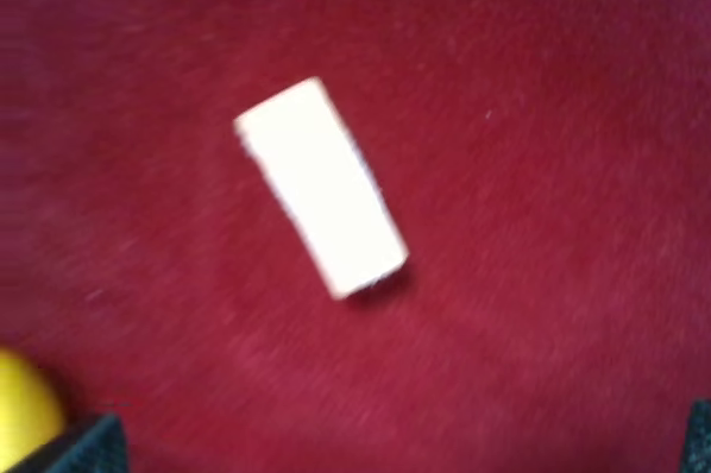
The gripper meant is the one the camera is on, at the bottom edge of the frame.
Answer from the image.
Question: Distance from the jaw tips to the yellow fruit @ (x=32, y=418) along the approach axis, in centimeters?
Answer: 9.1 cm.

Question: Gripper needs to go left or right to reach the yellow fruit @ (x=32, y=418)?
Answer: Left.

